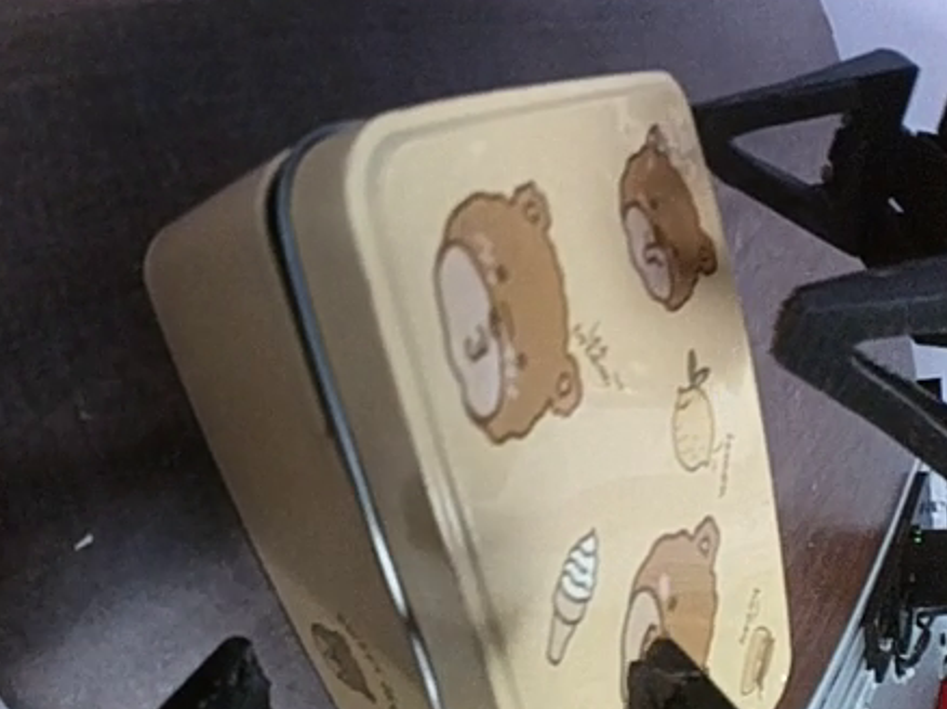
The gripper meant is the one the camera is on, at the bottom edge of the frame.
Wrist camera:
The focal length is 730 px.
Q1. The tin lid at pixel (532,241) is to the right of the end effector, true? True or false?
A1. true

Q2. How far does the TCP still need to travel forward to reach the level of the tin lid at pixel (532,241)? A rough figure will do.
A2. 5 centimetres

